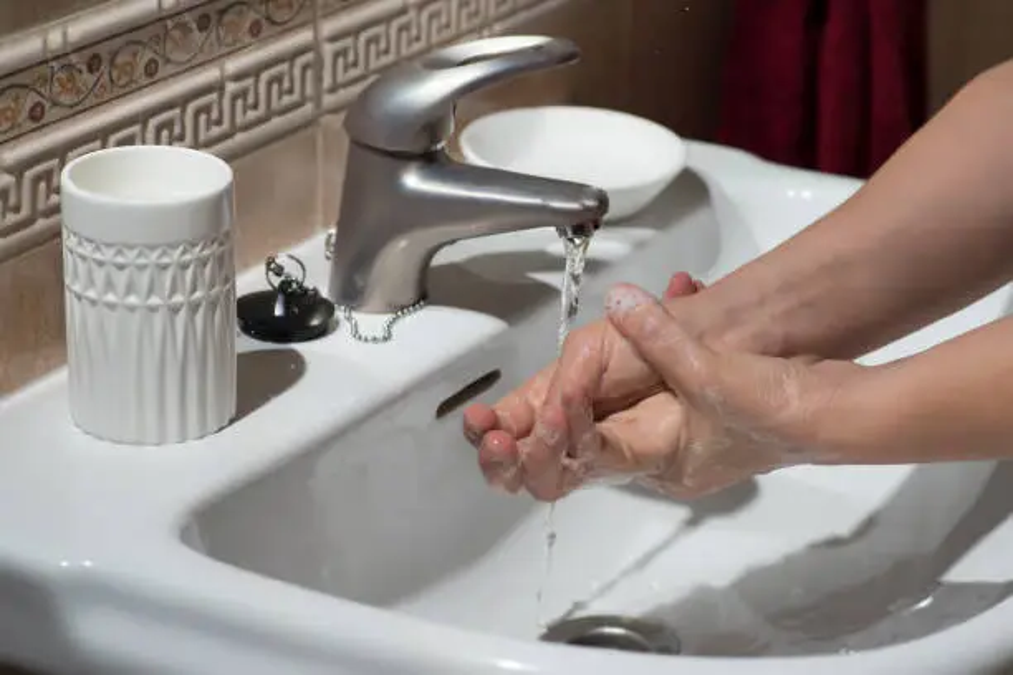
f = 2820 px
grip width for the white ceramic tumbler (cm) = 6.3
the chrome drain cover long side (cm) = 5.7
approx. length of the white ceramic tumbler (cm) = 11.4
